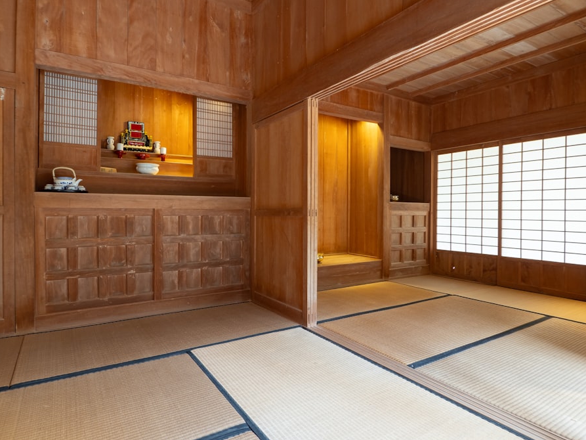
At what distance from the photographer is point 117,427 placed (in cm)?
172

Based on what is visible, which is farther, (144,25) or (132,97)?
(132,97)

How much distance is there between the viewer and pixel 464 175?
575 cm

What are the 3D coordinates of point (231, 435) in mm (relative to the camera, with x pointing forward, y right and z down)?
(1684, -293, 1017)

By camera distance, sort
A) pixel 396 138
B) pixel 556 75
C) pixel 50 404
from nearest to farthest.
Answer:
pixel 50 404 → pixel 556 75 → pixel 396 138

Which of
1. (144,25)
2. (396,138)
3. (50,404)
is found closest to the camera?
(50,404)

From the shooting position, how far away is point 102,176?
151 inches

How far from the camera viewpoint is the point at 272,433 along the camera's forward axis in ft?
5.62

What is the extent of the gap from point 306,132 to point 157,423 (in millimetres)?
2535

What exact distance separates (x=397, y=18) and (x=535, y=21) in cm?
212

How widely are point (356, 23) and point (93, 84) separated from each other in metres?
2.88

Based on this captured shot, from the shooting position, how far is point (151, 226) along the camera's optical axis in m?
3.66

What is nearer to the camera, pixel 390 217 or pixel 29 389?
pixel 29 389

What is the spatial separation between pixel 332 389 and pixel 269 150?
2.57 m

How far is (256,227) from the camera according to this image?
415 centimetres

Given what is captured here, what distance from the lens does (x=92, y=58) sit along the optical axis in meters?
3.25

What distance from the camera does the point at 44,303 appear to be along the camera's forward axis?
3.13m

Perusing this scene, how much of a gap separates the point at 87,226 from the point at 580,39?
5.47 m

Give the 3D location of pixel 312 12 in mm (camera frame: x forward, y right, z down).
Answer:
(3148, 177, -1886)

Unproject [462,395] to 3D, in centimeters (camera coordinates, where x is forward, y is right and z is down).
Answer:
(209, 98, 101)

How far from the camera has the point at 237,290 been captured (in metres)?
4.17

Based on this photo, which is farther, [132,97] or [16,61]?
[132,97]

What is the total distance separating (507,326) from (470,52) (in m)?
3.13
